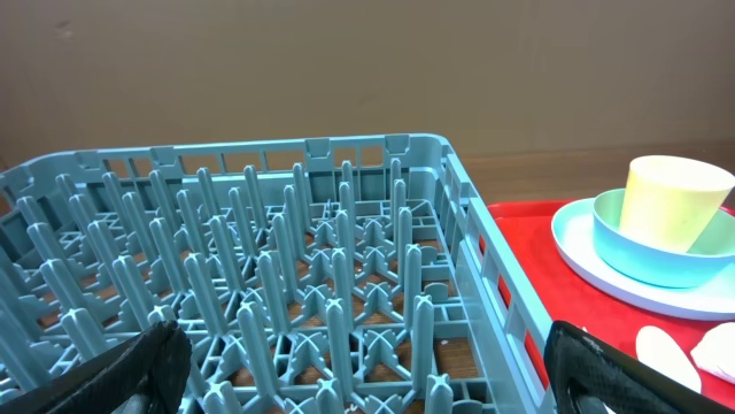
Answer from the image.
Euclidean distance, fingertips → the pale blue plate at (703, 303) (centimetres)?

around 37cm

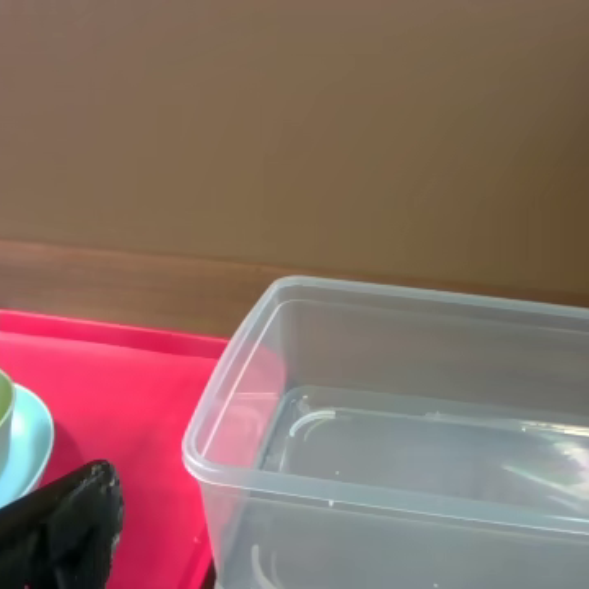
Euclidean distance, fingertips → the pale blue plate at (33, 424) (centimetres)?

around 31cm

